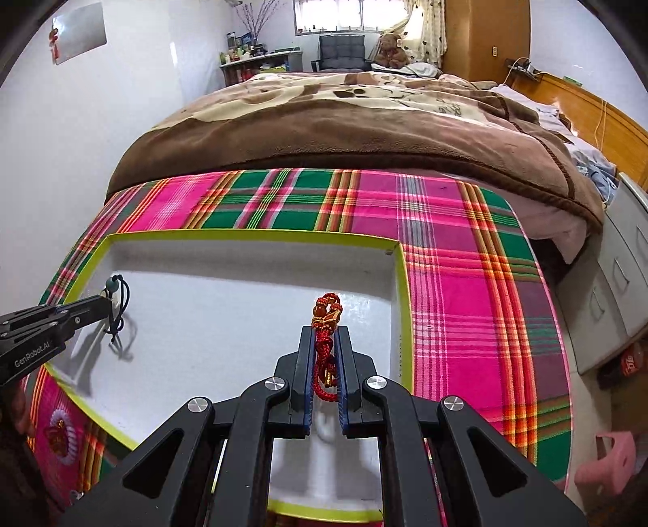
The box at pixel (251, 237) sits 6.6 inches from the camera.
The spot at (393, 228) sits 8.0 inches from the camera.
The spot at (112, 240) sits 7.5 inches from the camera.
